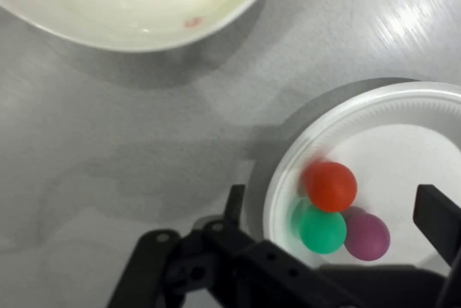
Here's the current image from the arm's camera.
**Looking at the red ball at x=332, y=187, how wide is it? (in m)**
The red ball at x=332, y=187: about 0.045 m.

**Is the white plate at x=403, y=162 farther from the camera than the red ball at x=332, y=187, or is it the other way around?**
The white plate, it's more distant.

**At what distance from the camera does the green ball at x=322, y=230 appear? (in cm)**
I'd estimate 24.7 cm.

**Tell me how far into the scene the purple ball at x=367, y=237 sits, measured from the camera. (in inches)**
Looks like 9.9 in.

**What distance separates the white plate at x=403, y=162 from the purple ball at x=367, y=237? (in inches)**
I'd say 2.8 in.

